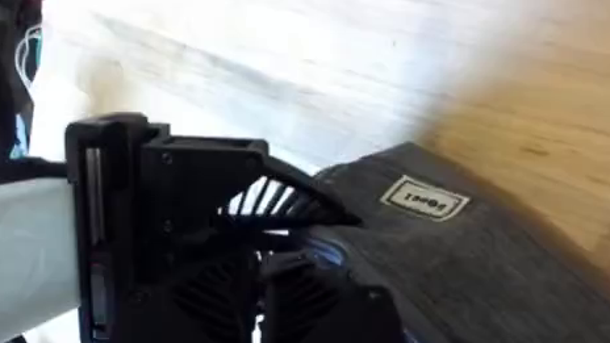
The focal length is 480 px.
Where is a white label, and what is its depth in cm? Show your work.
Position in the image: (417, 197)
Endpoints: (389, 187), (459, 211)
Span in the image = √((459 − 389)² + (211 − 187)²) = 74 px
Real span ≈ 3.5 cm
Depth = focal length × real span / span in the image = 480 × 3.5 / 74 = 22.7 cm
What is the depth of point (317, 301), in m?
0.144
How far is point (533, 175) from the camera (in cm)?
24.2
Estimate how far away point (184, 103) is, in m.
0.447
